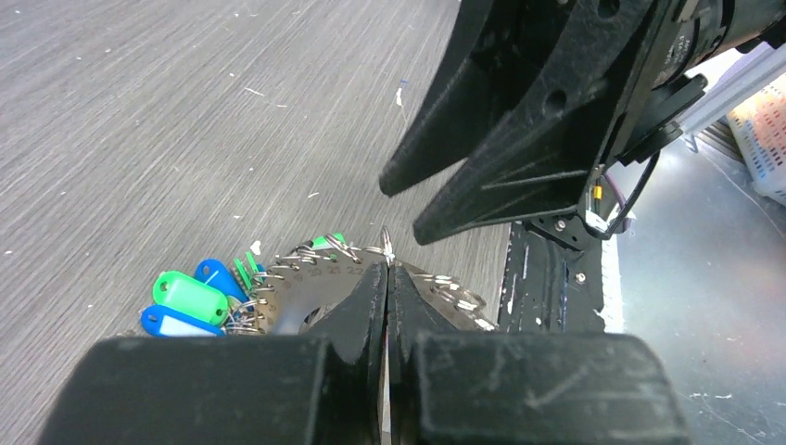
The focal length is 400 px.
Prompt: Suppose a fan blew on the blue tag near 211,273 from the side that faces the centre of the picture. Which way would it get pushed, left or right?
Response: Left.

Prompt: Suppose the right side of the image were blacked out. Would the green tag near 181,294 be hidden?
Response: No.

